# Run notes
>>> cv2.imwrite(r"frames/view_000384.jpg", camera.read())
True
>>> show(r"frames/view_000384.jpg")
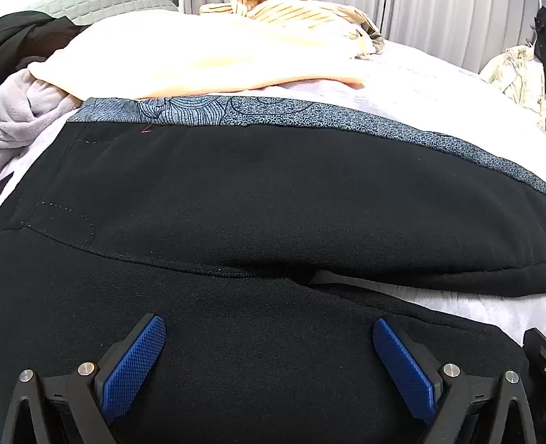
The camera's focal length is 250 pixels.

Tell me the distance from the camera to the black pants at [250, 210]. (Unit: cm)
12.1 centimetres
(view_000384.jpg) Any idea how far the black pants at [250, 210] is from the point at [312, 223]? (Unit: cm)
3.0 centimetres
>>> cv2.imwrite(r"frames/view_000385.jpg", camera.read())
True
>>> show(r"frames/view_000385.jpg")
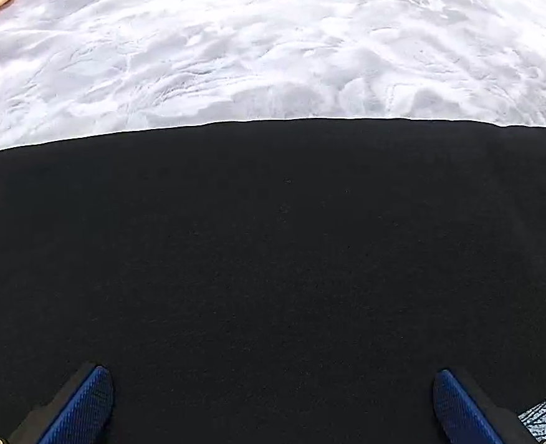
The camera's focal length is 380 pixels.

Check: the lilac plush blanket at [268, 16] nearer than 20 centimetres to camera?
no
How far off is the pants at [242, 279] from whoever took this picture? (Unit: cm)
11.7 centimetres
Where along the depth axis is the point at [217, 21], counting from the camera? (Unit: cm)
23.8 centimetres
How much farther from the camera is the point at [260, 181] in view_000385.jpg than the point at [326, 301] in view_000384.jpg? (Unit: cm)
2.9 centimetres
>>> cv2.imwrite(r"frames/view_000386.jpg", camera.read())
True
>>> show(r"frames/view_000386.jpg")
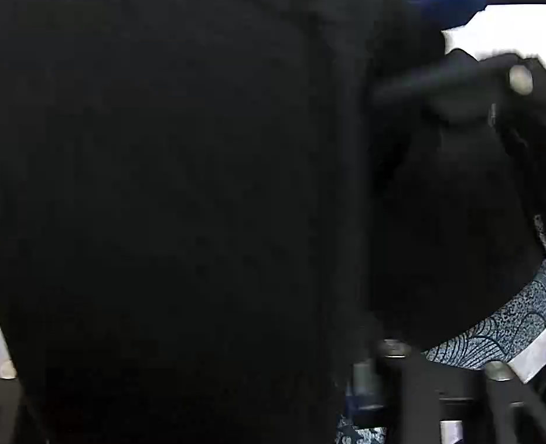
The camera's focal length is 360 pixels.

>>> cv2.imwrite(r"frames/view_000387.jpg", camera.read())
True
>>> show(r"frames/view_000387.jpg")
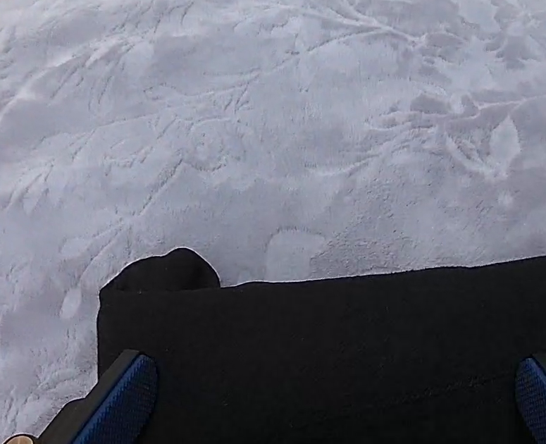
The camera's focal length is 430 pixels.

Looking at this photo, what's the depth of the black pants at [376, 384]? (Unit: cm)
11.5 centimetres
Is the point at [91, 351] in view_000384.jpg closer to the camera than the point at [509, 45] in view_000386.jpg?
yes
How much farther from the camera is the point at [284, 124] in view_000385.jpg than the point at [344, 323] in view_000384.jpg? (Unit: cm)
5.0 centimetres
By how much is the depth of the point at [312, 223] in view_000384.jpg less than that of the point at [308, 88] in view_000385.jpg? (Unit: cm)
8.0 centimetres
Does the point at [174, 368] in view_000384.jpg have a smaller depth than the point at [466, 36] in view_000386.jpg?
yes
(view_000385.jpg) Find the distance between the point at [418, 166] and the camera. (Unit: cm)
14.2 centimetres
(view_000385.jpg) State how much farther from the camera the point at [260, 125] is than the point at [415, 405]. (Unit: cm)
5.2 centimetres
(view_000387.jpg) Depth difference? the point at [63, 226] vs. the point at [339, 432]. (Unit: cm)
8.6 centimetres
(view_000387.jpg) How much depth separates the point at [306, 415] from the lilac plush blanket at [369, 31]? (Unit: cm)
11.3 centimetres
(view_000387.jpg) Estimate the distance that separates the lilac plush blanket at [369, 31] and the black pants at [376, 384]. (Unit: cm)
19.2 centimetres
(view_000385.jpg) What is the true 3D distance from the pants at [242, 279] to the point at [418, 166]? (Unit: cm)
8.1 centimetres
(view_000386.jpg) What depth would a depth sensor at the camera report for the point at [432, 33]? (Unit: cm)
10.5 centimetres
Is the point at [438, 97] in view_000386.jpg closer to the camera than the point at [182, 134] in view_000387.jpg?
yes
